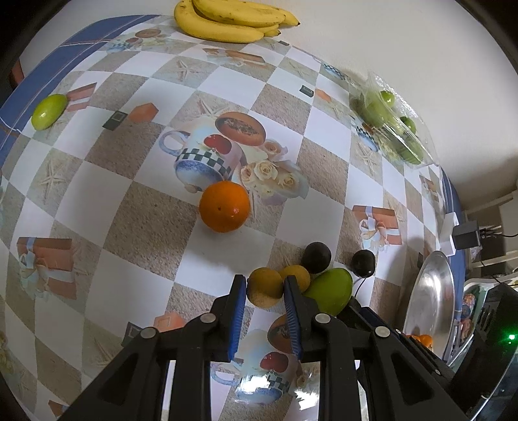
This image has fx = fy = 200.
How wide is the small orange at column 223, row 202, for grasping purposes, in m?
0.036 m or so.
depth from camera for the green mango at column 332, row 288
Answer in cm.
Its depth is about 14.6 cm.
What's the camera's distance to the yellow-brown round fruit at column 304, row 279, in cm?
I'd estimate 14.9 cm.
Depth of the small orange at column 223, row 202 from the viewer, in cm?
13.1 cm.
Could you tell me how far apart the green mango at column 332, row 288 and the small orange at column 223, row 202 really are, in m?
Estimated: 0.105 m.
